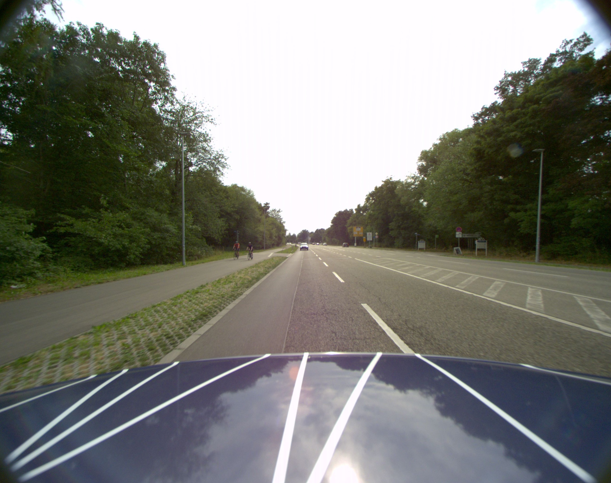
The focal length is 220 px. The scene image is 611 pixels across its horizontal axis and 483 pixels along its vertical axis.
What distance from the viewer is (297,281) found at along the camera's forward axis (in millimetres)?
9451

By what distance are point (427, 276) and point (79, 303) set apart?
12567 millimetres

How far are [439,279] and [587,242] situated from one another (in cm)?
1553

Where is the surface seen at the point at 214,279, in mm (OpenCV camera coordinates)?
(-4382, 1809, 10370)

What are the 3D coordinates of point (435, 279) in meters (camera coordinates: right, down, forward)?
(5.62, 1.64, 9.26)

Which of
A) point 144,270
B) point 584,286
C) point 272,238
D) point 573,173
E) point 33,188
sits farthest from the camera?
point 272,238

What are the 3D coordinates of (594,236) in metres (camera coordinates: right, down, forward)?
(19.45, -0.31, 14.45)

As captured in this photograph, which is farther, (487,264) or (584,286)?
(487,264)

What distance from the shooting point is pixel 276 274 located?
1193 cm

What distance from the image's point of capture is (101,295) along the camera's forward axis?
23.3 feet

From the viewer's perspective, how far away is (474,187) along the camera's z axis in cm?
2579

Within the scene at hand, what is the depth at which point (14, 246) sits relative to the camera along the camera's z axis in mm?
6425

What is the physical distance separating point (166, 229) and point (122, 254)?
352cm

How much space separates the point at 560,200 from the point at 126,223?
103 ft

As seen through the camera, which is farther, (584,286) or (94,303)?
(584,286)

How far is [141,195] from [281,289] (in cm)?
1785

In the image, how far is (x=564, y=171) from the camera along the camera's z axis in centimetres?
1661

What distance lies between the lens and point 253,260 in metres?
20.5

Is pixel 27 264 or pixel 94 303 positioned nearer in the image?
pixel 94 303

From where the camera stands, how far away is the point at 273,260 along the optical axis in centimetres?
2046

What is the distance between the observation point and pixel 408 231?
43.2m

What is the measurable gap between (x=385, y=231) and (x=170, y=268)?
5331cm

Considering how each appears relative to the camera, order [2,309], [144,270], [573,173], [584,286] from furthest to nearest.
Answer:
1. [573,173]
2. [144,270]
3. [584,286]
4. [2,309]
